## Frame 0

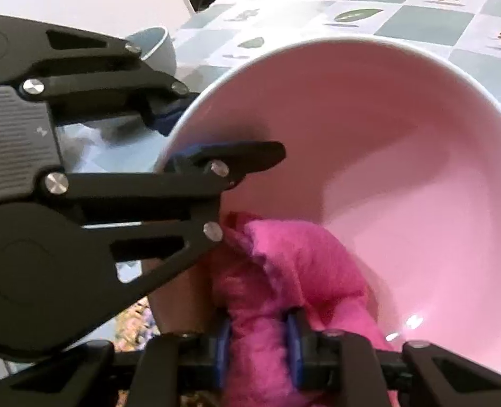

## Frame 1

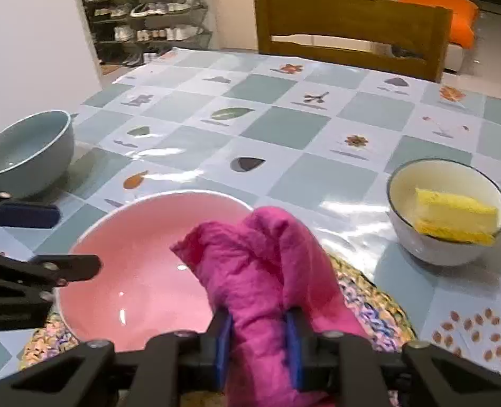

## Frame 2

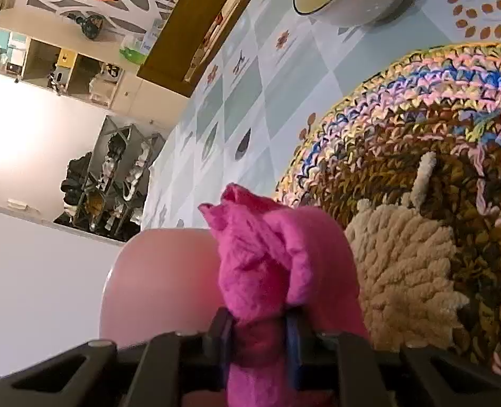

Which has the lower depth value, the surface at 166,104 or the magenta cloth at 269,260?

the magenta cloth at 269,260

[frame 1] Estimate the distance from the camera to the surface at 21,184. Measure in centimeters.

44.9 centimeters

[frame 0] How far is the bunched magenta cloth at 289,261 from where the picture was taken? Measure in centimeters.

13.3 centimeters

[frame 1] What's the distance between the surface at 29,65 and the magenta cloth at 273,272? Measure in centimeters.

181.4 centimeters

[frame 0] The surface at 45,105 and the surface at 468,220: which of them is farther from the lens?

the surface at 468,220

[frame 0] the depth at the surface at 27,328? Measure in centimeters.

8.2 centimeters

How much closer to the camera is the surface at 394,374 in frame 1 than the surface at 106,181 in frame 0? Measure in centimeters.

3.6 centimeters

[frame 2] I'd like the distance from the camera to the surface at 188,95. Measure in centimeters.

89.1 centimeters

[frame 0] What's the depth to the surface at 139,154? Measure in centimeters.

41.1 centimeters

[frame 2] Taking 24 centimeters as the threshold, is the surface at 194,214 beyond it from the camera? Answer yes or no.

yes

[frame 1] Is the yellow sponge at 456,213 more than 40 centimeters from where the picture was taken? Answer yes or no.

no

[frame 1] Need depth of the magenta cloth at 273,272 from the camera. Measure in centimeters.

14.2 centimeters

